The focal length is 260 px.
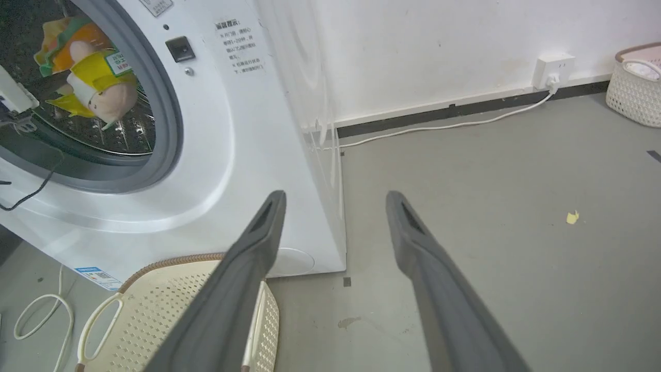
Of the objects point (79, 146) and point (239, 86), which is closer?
point (239, 86)

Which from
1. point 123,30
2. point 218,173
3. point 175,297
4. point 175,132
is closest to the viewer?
point 123,30

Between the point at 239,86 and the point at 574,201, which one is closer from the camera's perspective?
the point at 239,86

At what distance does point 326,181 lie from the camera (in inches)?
17.04

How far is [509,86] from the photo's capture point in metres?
0.79

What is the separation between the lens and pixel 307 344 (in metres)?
0.47

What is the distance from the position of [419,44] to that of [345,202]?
1.635 feet

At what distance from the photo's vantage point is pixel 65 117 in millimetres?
418

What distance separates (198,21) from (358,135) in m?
0.73

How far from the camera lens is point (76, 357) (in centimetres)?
54.3

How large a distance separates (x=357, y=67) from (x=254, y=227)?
77.5cm

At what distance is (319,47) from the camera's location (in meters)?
0.72

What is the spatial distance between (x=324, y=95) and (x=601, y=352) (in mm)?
718

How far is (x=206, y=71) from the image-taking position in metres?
0.27

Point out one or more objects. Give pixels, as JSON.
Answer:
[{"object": "white basket", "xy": [632, 88]}]

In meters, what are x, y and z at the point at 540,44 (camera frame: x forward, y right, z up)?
(0.714, 0.621, 0.407)

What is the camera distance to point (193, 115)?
1.010ft

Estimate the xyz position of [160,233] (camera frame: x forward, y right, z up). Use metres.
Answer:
(0.442, -0.296, -0.089)
